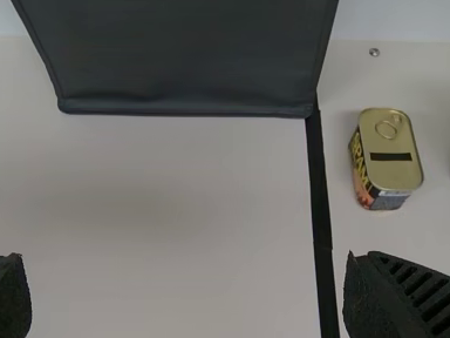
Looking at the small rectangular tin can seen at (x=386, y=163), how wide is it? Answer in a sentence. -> Edge to edge, the small rectangular tin can seen at (x=386, y=163) spans 6.4 centimeters.
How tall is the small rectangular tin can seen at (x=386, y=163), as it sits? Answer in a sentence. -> The small rectangular tin can seen at (x=386, y=163) rises 4.9 centimeters from the table.
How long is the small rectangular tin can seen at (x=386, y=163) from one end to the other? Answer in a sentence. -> End to end, the small rectangular tin can seen at (x=386, y=163) spans about 10.8 centimeters.
